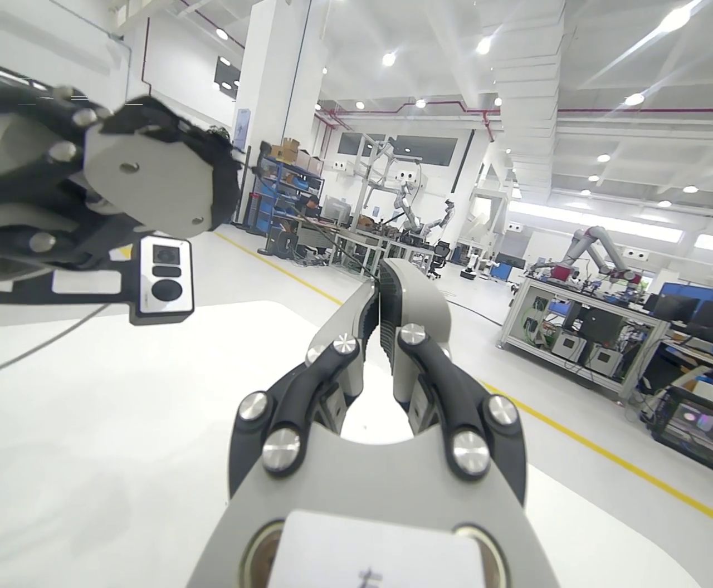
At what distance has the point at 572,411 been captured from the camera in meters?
2.131

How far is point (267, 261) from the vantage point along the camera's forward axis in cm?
363.0

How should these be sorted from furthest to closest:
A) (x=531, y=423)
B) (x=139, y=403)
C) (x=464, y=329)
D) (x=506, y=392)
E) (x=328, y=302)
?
(x=464, y=329) > (x=328, y=302) > (x=506, y=392) > (x=531, y=423) > (x=139, y=403)

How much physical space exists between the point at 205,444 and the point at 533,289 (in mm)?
3251

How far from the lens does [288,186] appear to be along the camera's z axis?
5.147 meters

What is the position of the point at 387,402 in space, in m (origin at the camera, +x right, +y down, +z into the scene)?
(0.021, 0.263, 0.512)

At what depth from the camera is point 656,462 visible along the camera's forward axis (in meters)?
1.779

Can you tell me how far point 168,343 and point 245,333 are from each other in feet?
0.466

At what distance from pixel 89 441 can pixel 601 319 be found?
3.835 m

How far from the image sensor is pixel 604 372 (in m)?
2.561

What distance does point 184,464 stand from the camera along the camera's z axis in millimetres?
303

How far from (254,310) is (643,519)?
7.225 feet

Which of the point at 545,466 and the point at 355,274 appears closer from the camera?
the point at 545,466

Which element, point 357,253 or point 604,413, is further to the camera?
point 357,253

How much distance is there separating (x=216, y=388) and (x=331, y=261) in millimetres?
4147

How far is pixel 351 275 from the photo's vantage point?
425.3 cm

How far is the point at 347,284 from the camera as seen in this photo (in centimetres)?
374.8

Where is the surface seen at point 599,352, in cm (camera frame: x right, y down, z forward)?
(231.5, 80.9, 259.4)

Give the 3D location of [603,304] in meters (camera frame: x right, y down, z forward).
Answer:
(2.393, 0.308, 2.634)

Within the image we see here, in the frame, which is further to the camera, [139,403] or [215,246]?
[215,246]

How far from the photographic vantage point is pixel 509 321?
9.911 feet

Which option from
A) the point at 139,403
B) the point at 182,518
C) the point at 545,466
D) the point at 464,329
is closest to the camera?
the point at 182,518

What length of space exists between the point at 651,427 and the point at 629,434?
0.339 m
